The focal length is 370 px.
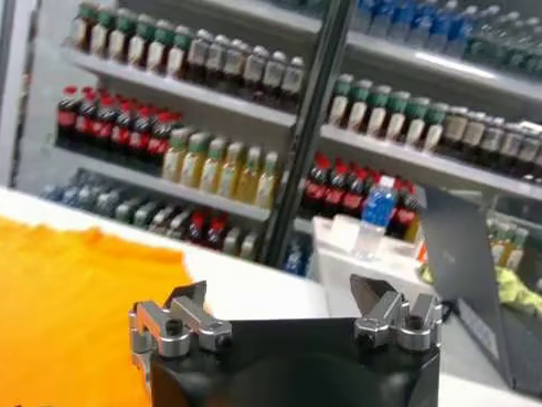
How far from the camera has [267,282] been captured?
0.472 m

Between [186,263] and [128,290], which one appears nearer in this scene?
[128,290]

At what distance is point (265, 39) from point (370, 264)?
712mm

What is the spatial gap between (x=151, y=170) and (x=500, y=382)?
0.869m

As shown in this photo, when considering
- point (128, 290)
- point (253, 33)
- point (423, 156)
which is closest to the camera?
point (128, 290)

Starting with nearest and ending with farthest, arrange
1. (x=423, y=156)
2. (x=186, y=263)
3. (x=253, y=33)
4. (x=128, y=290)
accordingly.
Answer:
(x=128, y=290)
(x=186, y=263)
(x=423, y=156)
(x=253, y=33)

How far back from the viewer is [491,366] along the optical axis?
1.398ft

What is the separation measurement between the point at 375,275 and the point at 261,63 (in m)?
0.617

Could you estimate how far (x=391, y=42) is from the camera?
2.966 feet

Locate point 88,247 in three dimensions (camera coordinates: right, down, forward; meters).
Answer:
(-0.208, 0.050, 0.417)

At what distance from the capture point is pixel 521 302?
0.567 meters

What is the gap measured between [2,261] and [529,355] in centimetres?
61.0

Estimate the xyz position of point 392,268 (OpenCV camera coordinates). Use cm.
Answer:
(21.1, 11.2, 63.1)

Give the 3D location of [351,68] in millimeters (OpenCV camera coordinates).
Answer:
(216, -362, 981)

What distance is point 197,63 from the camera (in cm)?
95.0

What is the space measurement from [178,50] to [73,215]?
0.604 metres

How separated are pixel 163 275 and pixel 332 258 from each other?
0.290 metres

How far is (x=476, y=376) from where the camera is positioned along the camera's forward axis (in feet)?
1.312

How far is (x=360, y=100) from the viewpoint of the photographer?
0.905 meters

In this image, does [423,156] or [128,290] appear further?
[423,156]

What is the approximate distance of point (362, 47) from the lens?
34.64 inches

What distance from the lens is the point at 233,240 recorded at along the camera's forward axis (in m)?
0.960
